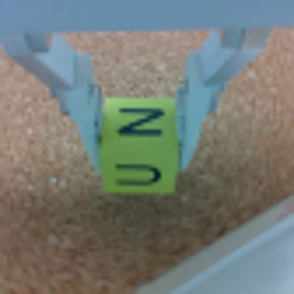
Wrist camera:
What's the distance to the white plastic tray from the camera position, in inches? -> about 10.9 inches
